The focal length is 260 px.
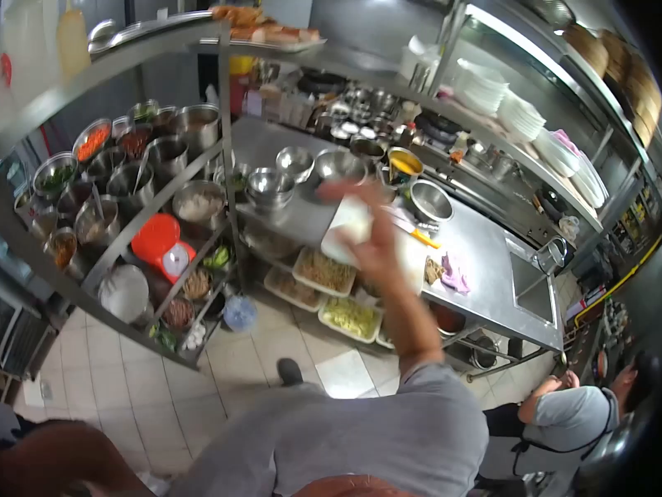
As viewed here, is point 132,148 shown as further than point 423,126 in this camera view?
No

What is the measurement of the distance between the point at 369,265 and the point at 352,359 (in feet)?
4.646

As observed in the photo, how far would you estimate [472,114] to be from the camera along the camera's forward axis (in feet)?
1.850

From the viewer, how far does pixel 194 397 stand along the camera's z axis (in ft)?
3.714

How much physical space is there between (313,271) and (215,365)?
2.837ft

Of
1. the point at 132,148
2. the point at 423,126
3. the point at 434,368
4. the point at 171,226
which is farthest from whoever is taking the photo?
the point at 423,126

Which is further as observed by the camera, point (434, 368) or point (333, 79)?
point (333, 79)

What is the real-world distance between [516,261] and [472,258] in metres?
0.548

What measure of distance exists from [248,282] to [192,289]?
58.7cm

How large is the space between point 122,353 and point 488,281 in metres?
2.126

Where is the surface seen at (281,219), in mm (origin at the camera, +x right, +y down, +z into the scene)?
(-193, -114, 977)

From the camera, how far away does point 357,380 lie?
56.92 inches

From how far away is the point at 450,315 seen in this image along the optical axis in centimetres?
117.0

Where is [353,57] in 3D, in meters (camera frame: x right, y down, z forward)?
(0.242, -1.554, 1.651)

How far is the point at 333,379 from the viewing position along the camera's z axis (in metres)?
1.436

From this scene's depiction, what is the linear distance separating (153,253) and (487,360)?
1936 millimetres

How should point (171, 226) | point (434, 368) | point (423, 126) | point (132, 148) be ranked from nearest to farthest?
point (434, 368) → point (132, 148) → point (171, 226) → point (423, 126)

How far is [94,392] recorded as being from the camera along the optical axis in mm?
877

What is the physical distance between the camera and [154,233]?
641mm

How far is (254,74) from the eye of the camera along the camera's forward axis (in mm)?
1901

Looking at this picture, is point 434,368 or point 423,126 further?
point 423,126

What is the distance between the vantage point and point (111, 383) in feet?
3.201

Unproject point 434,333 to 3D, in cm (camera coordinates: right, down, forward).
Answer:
(18.3, 14.7, 39.9)
